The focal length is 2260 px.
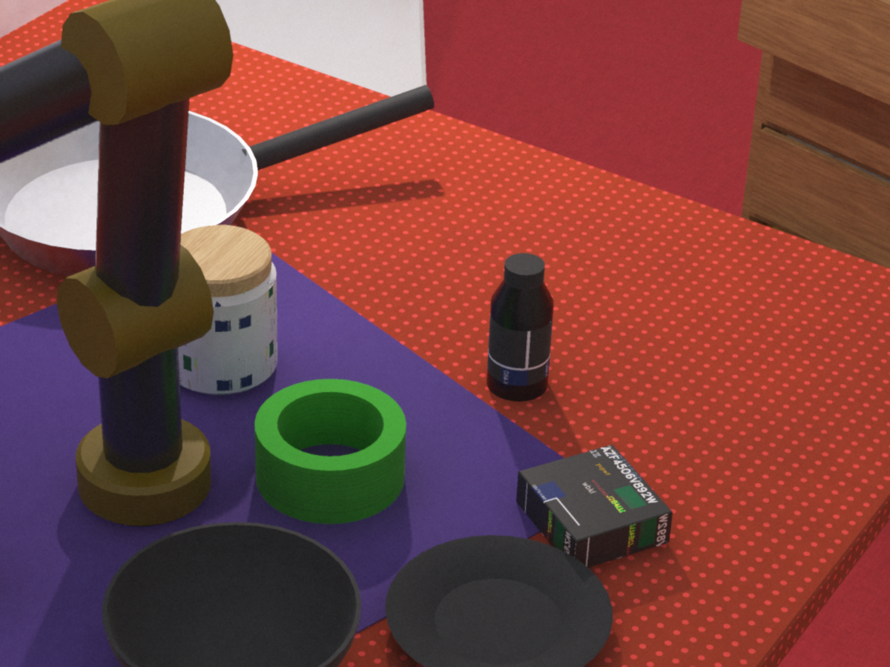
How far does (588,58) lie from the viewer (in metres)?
3.960

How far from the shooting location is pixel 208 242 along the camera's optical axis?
1.690 metres

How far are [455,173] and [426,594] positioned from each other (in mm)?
571

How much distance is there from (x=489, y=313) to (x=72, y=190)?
0.391 meters

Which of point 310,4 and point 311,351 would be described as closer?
point 311,351

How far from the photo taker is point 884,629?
2.767 meters

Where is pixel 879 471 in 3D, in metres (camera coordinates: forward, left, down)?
(1.662, -0.321, 0.102)

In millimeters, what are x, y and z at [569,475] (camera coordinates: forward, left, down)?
(1598, -88, 101)

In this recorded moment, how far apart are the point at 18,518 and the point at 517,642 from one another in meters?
0.368

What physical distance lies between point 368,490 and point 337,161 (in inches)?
19.52

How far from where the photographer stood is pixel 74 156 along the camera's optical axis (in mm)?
1974

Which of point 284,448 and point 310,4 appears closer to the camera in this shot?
point 284,448

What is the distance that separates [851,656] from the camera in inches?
107.26

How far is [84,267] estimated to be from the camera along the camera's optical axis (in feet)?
5.950

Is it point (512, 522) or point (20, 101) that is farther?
point (512, 522)

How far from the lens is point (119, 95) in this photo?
1.356 metres

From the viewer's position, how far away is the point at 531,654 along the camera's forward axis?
58.35 inches
